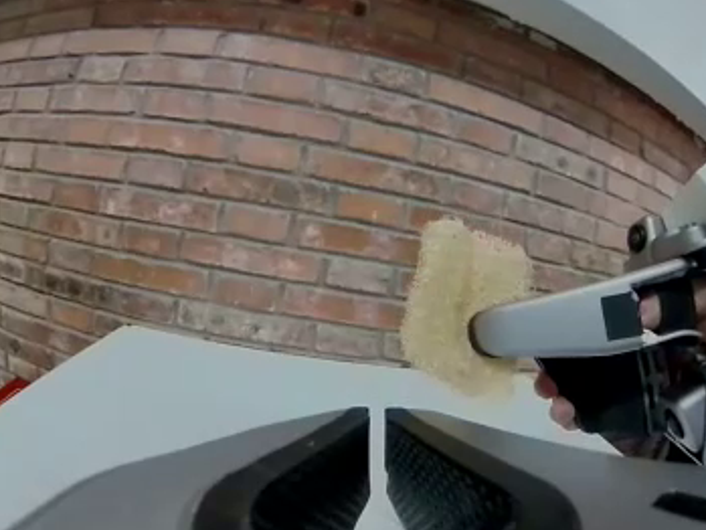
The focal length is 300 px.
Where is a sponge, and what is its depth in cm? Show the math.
Location: (470, 272)
Endpoints: (450, 385), (483, 232)
Size in the image = √((483 - 450)² + (385 - 232)²) = 157 px
True size ≈ 8.2 cm
Distance from the camera = focal length × true size / size in the image = 300 × 8.2 / 157 = 15.7 cm
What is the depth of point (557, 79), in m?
0.522
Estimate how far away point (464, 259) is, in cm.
15.8
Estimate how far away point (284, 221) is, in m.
0.486
